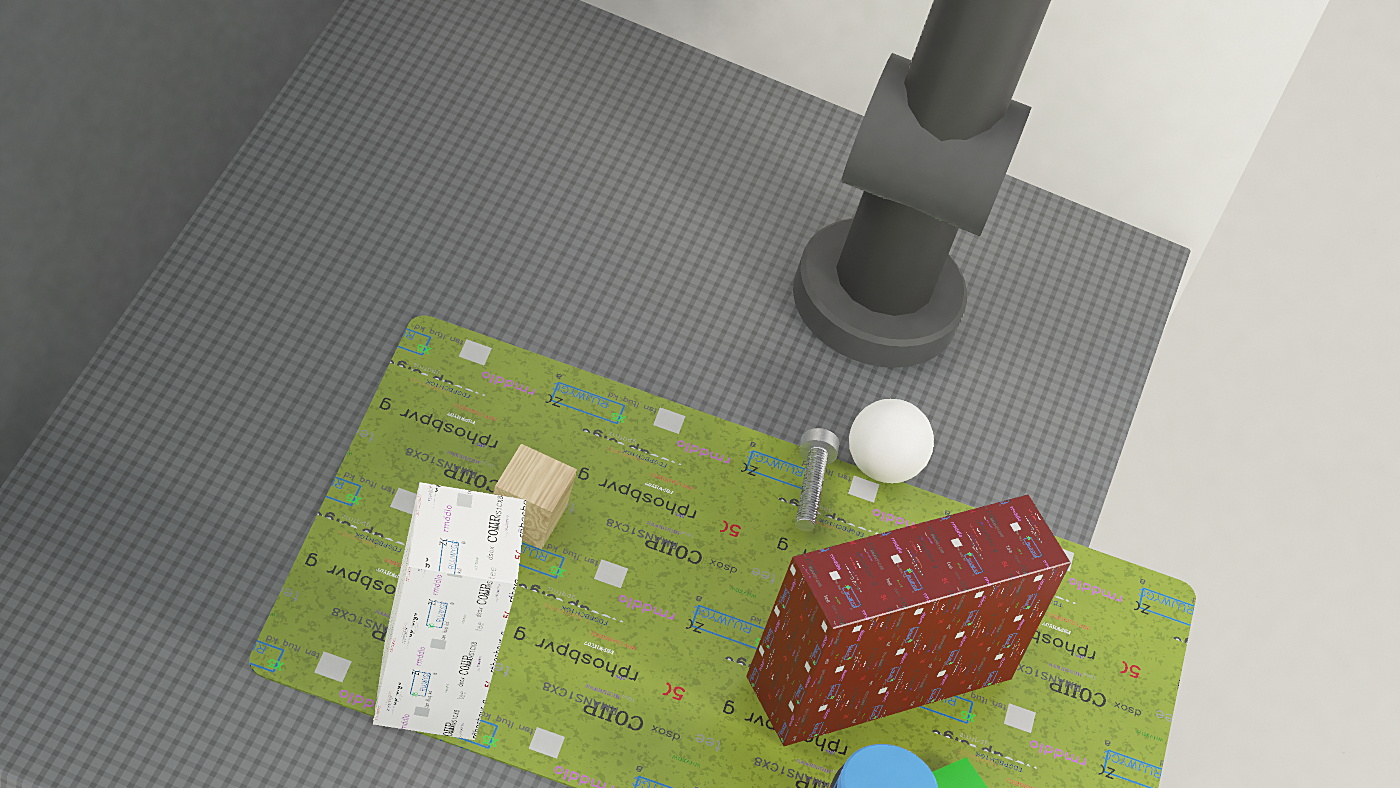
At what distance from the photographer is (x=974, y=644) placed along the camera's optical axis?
2.129m

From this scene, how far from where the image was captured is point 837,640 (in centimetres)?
202.7

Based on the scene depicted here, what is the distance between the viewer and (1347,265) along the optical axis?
353.0 centimetres

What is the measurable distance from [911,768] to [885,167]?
1.618 ft

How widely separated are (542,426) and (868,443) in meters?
0.255

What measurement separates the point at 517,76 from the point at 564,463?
1.397ft

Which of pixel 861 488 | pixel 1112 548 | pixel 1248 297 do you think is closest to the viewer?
pixel 861 488

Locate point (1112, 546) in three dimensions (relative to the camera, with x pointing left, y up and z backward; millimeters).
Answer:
(-450, -166, -3166)

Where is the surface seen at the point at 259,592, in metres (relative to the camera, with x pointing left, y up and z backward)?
(0.322, -0.145, -2.118)

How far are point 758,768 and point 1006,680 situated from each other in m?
0.220

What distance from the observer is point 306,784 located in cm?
202.4

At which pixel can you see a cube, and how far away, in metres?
[539,491], 2.168 metres

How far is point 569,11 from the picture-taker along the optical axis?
8.471ft

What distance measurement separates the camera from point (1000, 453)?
235.3 centimetres

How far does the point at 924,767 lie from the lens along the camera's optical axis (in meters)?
2.018

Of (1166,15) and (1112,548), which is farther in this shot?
(1112,548)

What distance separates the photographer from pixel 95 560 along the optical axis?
2.106 metres

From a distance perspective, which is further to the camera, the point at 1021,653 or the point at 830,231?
the point at 830,231
